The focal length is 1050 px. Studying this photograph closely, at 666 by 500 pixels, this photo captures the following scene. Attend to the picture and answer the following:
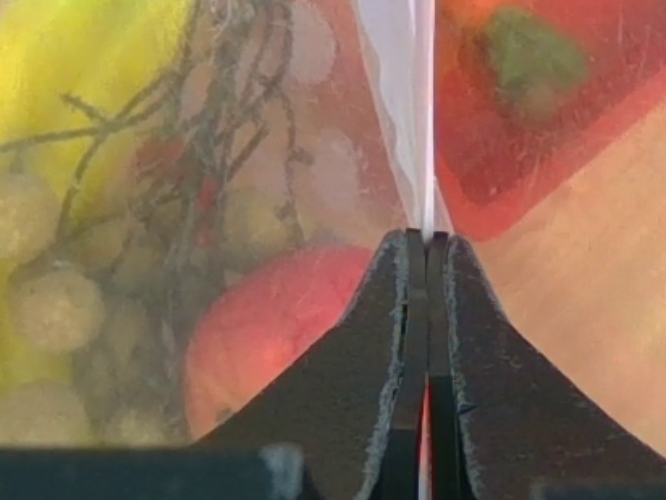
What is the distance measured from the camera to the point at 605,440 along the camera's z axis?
8.2 cm

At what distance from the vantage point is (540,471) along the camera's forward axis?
0.248 ft

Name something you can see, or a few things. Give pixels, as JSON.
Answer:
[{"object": "red apple", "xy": [270, 324]}]

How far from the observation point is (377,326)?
10.9cm

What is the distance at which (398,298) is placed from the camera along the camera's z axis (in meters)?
0.12

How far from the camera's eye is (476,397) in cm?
9.0
